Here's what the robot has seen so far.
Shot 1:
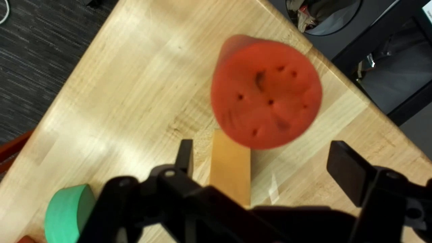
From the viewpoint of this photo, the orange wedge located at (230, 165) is 0.230 m away.
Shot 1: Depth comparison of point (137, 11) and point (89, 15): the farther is point (89, 15).
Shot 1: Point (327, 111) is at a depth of 0.242 m.
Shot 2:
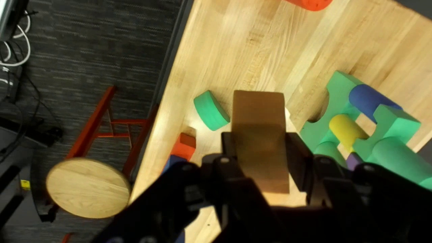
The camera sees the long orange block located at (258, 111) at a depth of 0.179 m.
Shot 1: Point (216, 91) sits 0.081 m from the camera.
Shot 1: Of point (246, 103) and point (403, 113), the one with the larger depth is point (403, 113).
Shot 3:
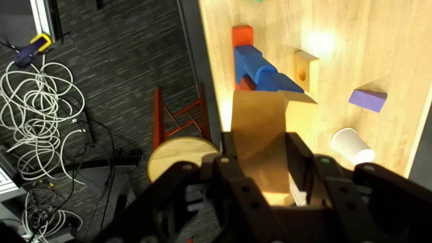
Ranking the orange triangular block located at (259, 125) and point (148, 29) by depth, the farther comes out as point (148, 29).
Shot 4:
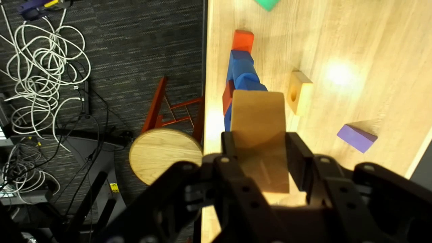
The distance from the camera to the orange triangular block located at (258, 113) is 0.177 m.
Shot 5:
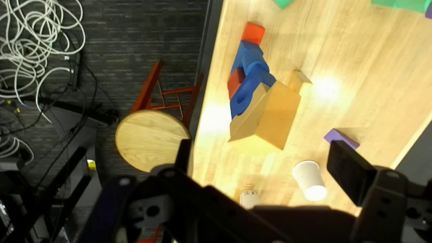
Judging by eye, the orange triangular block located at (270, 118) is 0.268 m from the camera.
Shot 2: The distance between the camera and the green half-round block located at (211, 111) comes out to 0.457 m.
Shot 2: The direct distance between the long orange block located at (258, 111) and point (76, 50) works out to 1.451 m.
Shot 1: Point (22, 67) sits 1.193 m from the camera.
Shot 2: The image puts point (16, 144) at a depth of 1.370 m.
